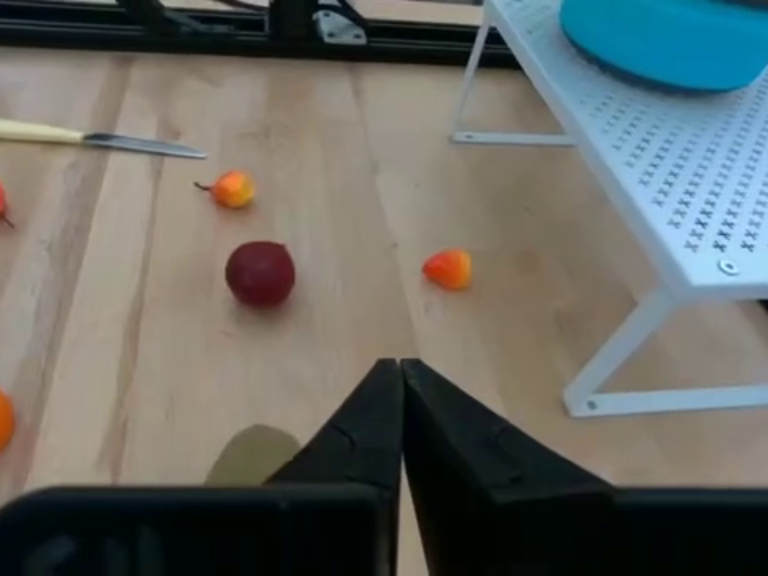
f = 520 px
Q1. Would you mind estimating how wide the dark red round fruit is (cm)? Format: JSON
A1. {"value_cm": 4.5}

